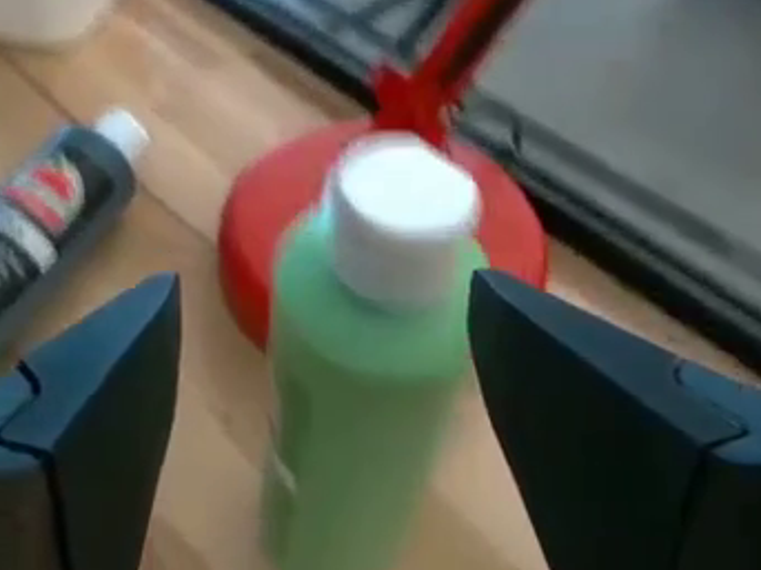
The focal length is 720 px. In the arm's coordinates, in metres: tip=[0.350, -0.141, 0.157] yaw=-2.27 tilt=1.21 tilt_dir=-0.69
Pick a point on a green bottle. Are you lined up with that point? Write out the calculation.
Green bottle: at (364, 349)
Spot straight below the gripper: below the image
Error right in the image ~ 0.007 m
Error up in the image ~ 0.016 m
Image right, in the arm's axes = (cos(yaw), sin(yaw)) = (cos(-2.27), sin(-2.27)) = (-0.644, -0.765)
Image up, in the arm's axes = (-sin(yaw), cos(yaw)) = (0.765, -0.644)
Move = error right * image right + error up * image up = 0.007 * (-0.644, -0.765) + 0.016 * (0.765, -0.644) = (0.008, -0.016) m
New position = tip + move = (0.350, -0.141) + (0.008, -0.016) = (0.358, -0.157) m
Distance to move = sqrt(0.008**2 + (-0.016)**2) = 0.018 m
Lined up (within 0.02 m)? 0.018 < 0.02, so yes
